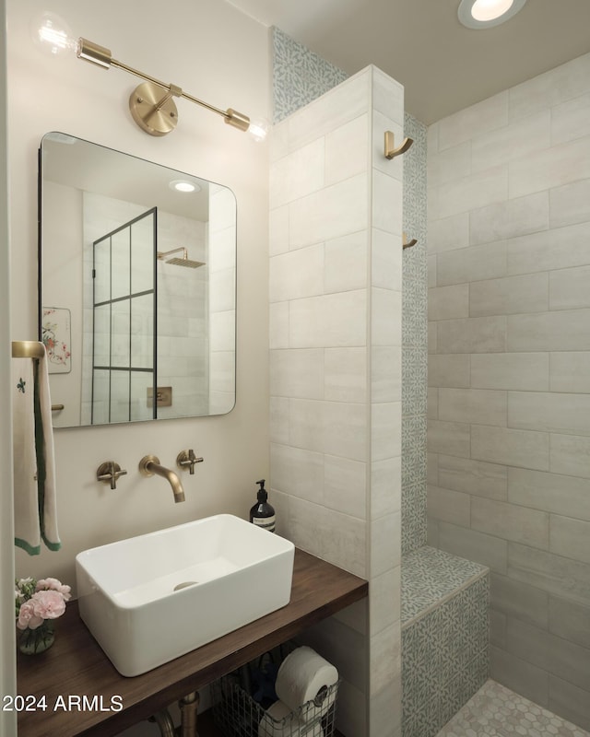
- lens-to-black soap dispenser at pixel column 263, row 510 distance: 1.81 metres
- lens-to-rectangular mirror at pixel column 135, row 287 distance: 1.63 metres
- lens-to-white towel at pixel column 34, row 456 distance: 1.12 metres
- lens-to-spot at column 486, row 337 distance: 2.41 metres
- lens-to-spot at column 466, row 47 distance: 2.08 metres
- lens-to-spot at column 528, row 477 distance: 2.25 metres
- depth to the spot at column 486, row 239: 2.41 metres
